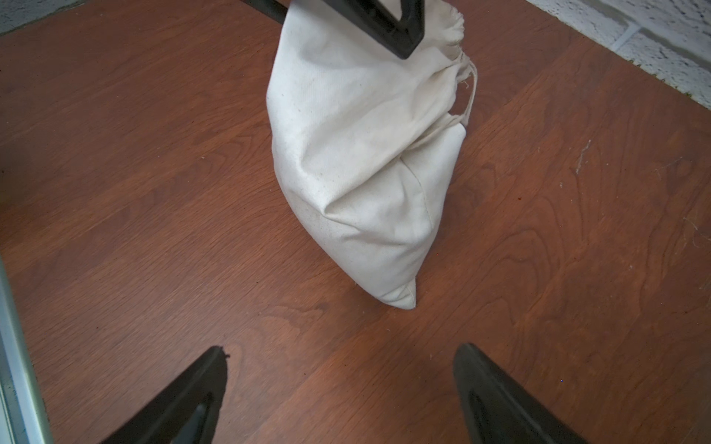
Counting only the direction the gripper points, the bag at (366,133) is ahead of the jaw tips by 85mm.
To point right at the bag, I need to shift 12mm to the right and 65mm up.
